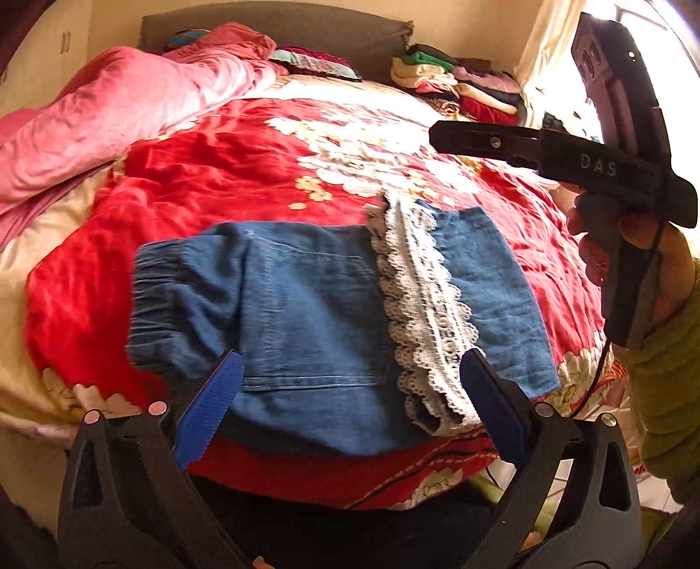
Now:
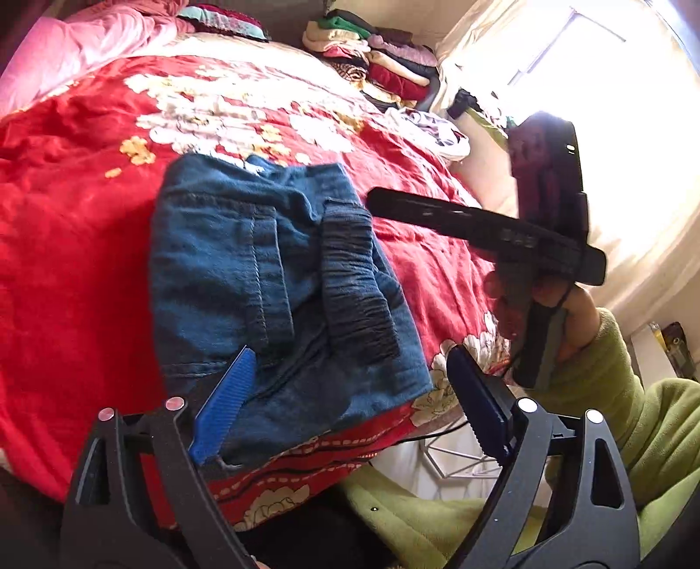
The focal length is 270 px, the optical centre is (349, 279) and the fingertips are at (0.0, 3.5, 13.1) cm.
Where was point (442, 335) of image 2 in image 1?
[565, 347]
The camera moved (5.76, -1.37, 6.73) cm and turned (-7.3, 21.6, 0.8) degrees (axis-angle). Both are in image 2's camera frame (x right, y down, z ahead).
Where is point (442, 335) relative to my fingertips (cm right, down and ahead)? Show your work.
Match in image 1: (565, 347)
Lens distortion: too large to triangulate
Estimated depth: about 25.6 cm
Right of the camera: about 9.4 cm
Down from the camera: about 5.6 cm
Offset = (right, down, depth) - fingertips = (9.4, 5.6, 25.6) - (0.0, 3.5, 13.1) = (9.4, 2.1, 12.5) cm
Would closing now pinch that exact spot? no
